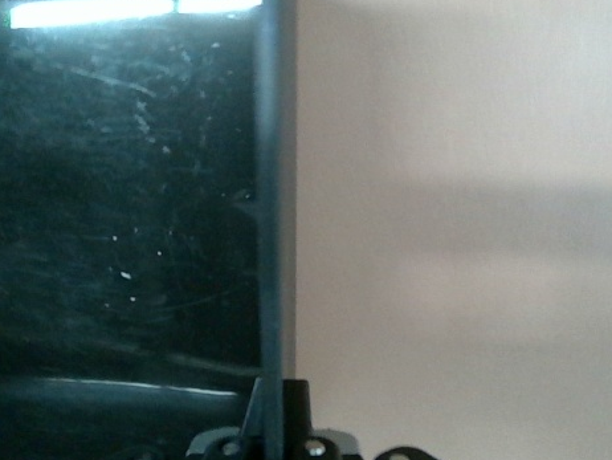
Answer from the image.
(1) Estimate how far from the lens the spot at 476,281 is. Use inches. Number only.
Solution: 8.5
(2) Depth reading at the spot at 29,7, in inches? Number only.
Solution: 7.7
(3) How far off is the spot at 368,241 from the spot at 462,27, in inches? Number only.
Solution: 3.6
(4) What depth does the camera see the spot at 368,241 at, in inches? Number only.
Solution: 8.4
